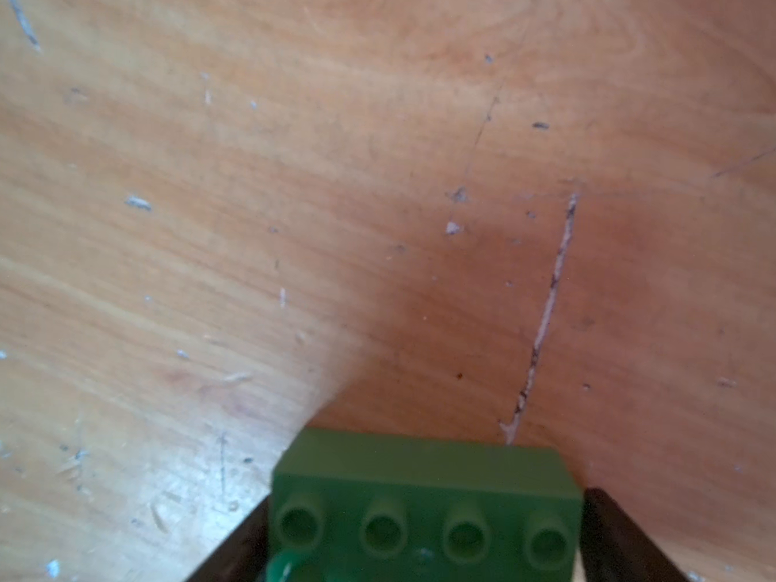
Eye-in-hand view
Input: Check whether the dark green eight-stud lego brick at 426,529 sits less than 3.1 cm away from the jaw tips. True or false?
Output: True
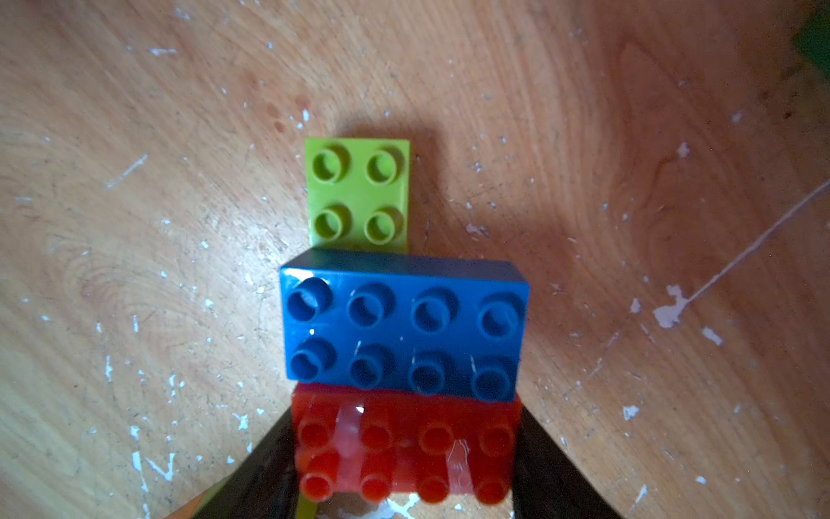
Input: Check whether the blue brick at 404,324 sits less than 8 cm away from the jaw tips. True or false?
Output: True
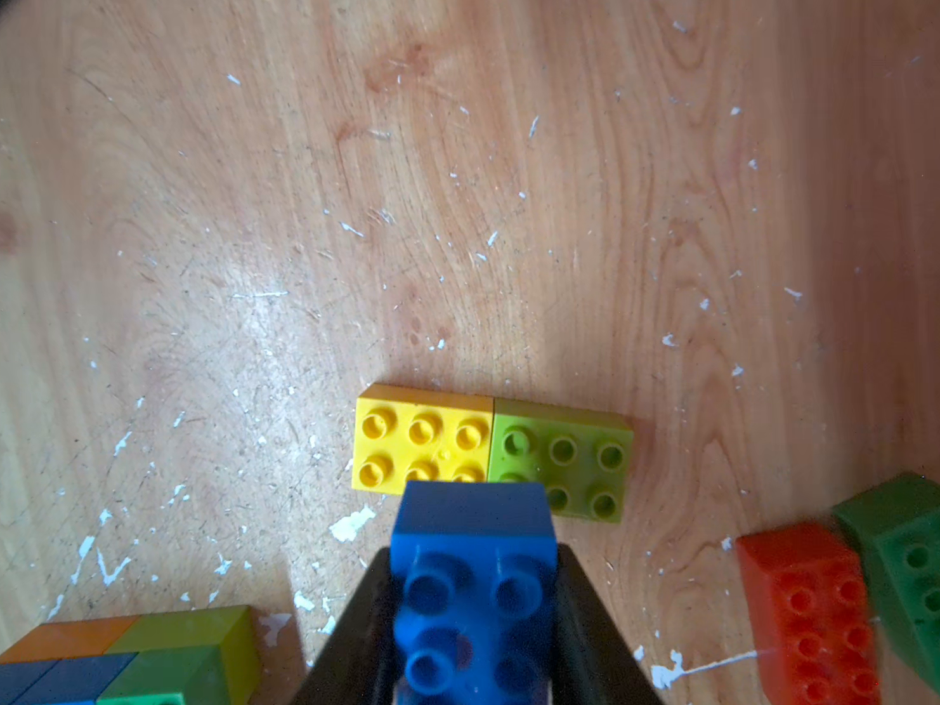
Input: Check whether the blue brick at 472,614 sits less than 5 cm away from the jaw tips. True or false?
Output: True
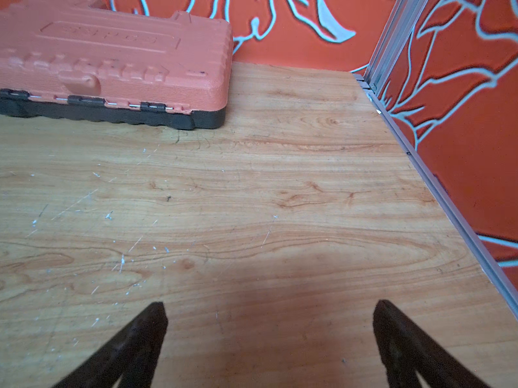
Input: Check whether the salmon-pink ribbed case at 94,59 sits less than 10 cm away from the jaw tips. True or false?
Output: False
